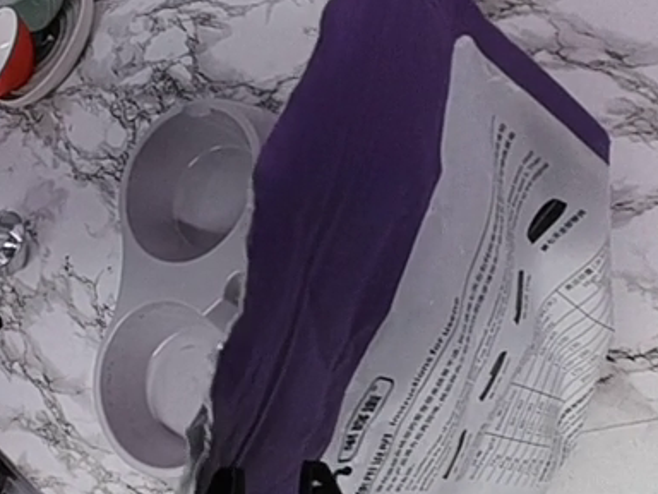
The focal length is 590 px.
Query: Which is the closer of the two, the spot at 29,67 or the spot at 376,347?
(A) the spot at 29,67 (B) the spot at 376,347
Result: (B)
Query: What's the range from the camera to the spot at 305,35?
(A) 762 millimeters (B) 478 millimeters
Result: (B)
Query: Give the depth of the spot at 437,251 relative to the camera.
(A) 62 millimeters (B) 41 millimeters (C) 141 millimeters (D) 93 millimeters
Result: (C)
